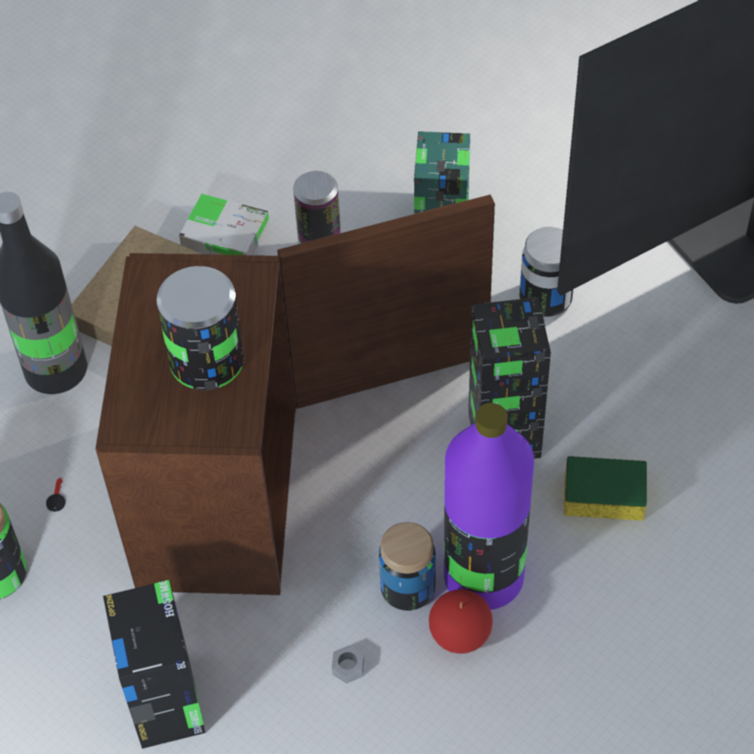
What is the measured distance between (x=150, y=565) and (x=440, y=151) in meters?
0.621

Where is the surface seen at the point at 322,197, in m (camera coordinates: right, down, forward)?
(-0.064, -0.211, 2.093)

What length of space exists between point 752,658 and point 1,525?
0.800 meters

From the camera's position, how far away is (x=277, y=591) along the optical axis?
1936mm

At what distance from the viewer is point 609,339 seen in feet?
6.987

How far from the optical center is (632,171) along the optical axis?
6.427 feet

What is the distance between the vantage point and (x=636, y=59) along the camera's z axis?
1810 millimetres

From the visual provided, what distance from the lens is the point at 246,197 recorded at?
89.44 inches

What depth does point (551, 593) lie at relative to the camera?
1.936 m

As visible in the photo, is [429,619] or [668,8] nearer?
[429,619]

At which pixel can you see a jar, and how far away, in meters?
(407,566), 1.850 meters

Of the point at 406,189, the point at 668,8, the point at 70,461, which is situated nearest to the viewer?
the point at 70,461

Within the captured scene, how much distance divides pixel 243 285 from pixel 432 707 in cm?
48.1

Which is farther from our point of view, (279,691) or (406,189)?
(406,189)

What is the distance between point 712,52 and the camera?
73.78 inches

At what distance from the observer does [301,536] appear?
78.16 inches

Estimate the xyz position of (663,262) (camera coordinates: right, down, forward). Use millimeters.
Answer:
(352, -141, 2195)

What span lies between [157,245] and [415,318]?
14.65 inches
